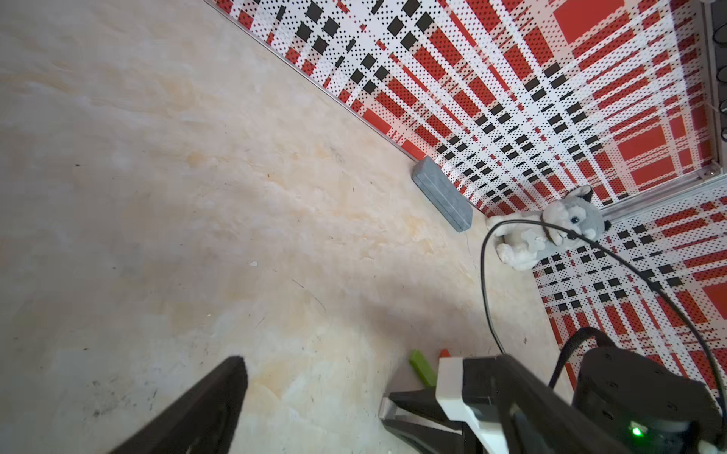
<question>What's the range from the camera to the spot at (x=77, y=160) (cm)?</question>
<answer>Roughly 19.3cm</answer>
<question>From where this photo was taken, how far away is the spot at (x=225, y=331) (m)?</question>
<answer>Roughly 0.210m</answer>
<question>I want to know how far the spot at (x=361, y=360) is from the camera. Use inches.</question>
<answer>Roughly 11.0in</answer>
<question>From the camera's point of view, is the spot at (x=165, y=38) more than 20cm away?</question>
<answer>Yes</answer>
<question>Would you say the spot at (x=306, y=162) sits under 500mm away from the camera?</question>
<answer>Yes</answer>
